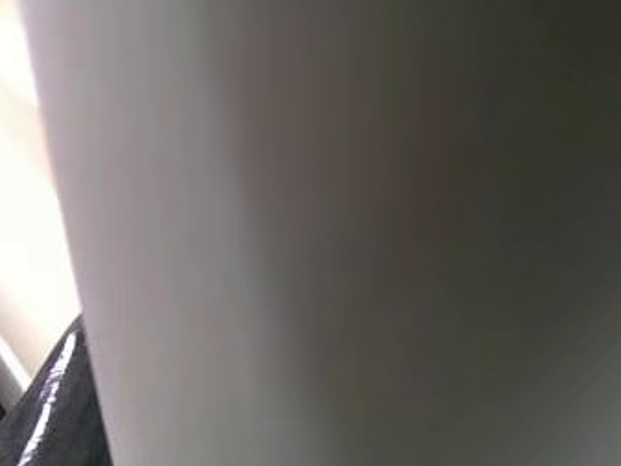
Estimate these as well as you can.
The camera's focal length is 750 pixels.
Estimate the distance from the camera to the leg at pixel (410, 214).
Options: 10.5 cm | 5.1 cm
5.1 cm
Checking: how far is the spot at pixel (380, 279) from my camera right now?
Options: 10.9 cm | 5.4 cm | 22.1 cm | 2.6 cm
5.4 cm
Find the distance between the spot at pixel (163, 39) and the camera.
Options: 15.2 cm | 7.4 cm | 10.6 cm | 5.1 cm
5.1 cm
Compute the depth of the spot at pixel (316, 365) in camera coordinates.
Options: 10.4 cm | 5.8 cm
5.8 cm
Could you work out the distance between the spot at pixel (579, 6) and the leg at pixel (410, 214)?
1.7 cm.
What distance separates the spot at pixel (489, 98) from the camera?
Options: 9.1 cm | 17.7 cm | 4.7 cm
4.7 cm
Checking: how far is the spot at pixel (290, 172) from my camera right now?
Options: 5.1 cm | 10.6 cm | 44.7 cm | 21.7 cm
5.1 cm
